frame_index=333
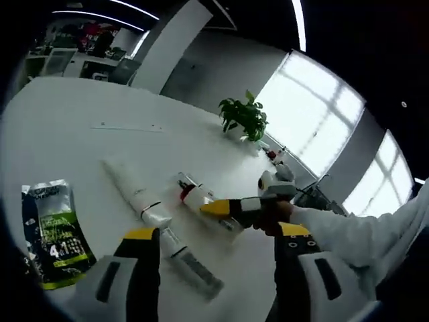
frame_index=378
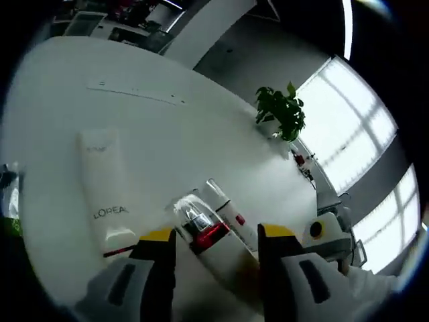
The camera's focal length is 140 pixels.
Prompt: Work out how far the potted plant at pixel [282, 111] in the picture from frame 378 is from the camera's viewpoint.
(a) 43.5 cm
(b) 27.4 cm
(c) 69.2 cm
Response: (c)

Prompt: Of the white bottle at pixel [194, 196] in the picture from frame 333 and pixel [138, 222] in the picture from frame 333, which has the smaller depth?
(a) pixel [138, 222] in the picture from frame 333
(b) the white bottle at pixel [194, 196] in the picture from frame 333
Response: (a)

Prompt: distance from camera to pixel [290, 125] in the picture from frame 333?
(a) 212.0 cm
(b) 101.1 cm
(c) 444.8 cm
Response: (a)

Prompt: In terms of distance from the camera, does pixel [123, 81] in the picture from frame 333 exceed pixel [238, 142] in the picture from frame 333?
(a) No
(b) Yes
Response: (b)

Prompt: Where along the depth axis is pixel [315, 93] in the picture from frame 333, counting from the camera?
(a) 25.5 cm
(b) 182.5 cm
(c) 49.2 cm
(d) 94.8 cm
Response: (b)

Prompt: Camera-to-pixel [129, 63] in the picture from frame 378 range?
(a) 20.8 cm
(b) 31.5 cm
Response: (b)

